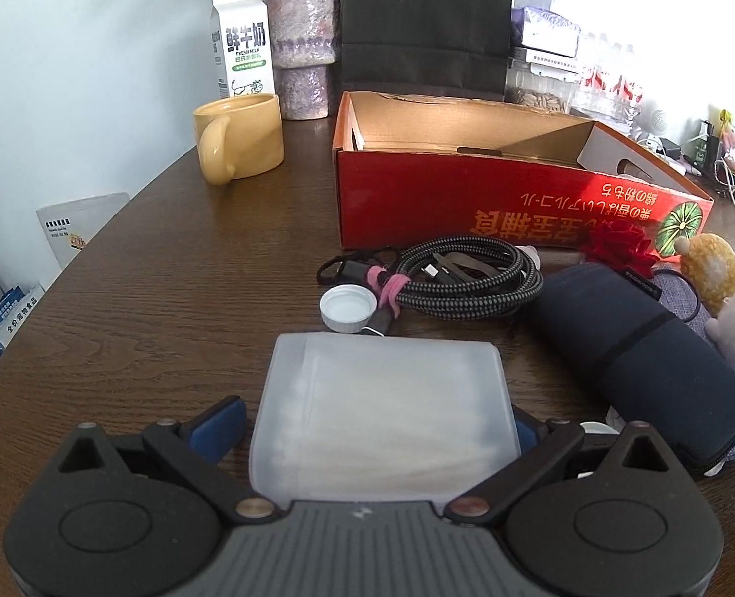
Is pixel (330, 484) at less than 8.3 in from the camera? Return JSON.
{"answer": true}

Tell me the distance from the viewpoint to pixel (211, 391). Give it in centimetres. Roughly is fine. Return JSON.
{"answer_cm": 16}

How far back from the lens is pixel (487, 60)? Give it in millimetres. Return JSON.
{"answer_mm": 454}

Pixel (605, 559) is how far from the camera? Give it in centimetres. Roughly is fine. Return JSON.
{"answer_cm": 4}

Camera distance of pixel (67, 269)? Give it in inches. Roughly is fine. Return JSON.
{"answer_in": 10}

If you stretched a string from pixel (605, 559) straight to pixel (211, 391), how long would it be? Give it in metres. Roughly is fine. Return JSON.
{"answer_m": 0.17}

